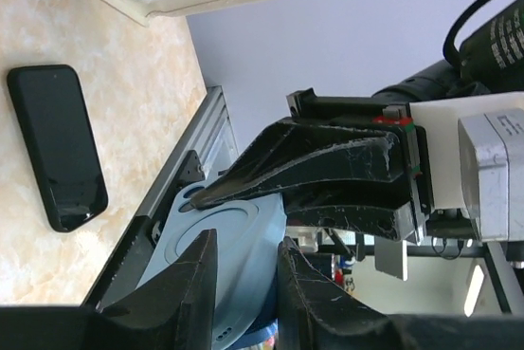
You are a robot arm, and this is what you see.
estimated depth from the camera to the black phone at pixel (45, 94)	32.6 centimetres
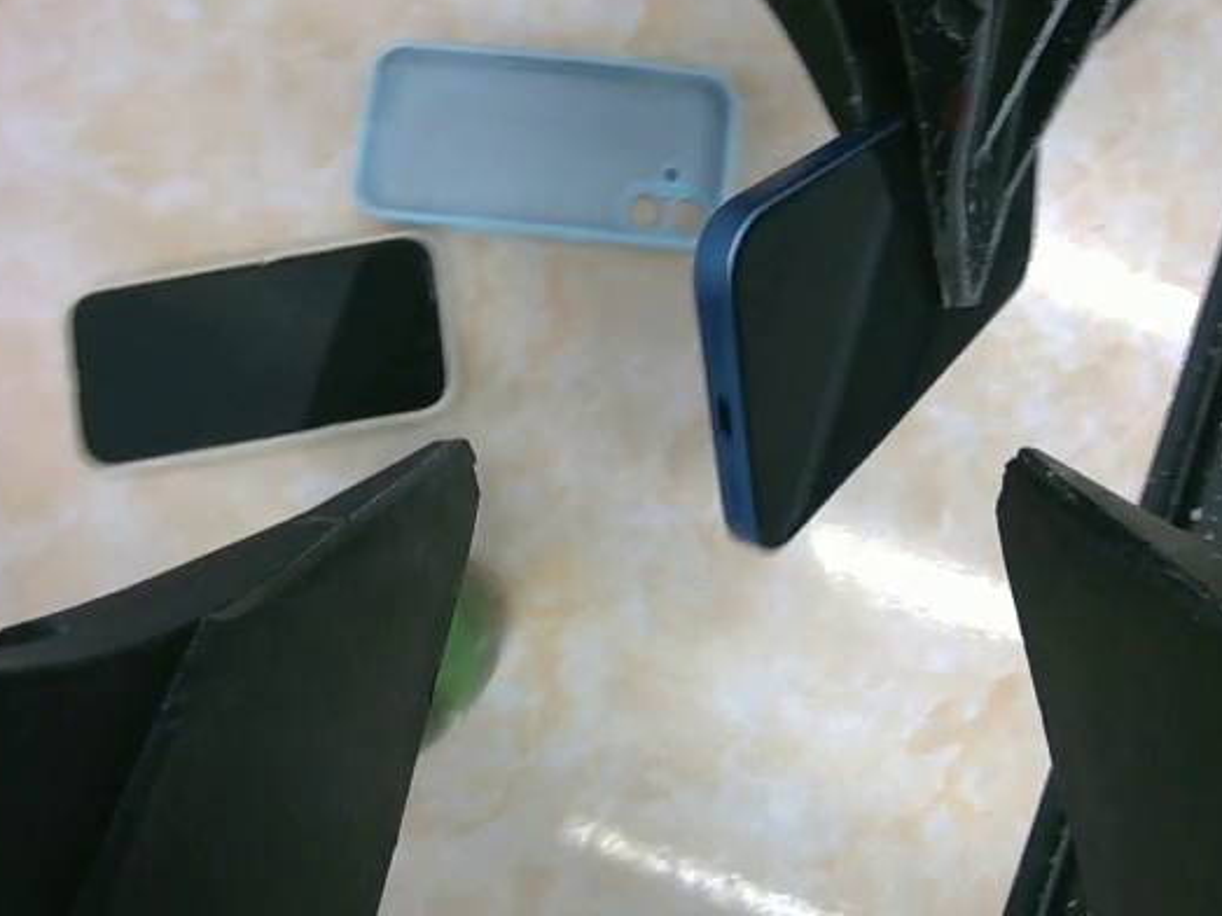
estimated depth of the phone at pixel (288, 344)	35.5 centimetres
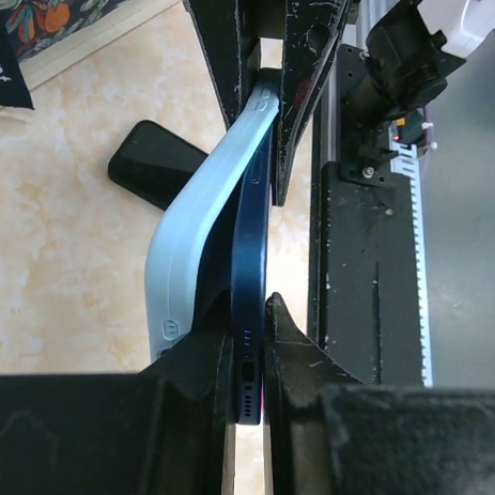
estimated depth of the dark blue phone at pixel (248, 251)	9.4 centimetres
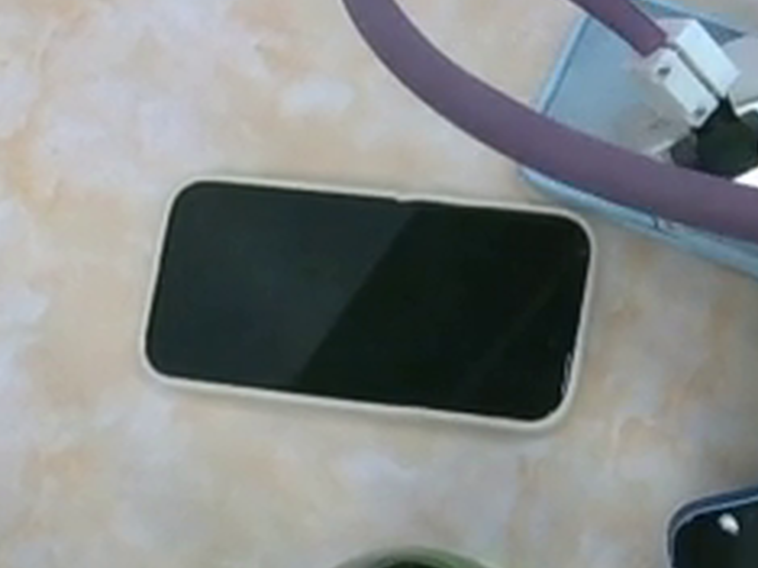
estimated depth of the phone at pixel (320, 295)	42.2 centimetres
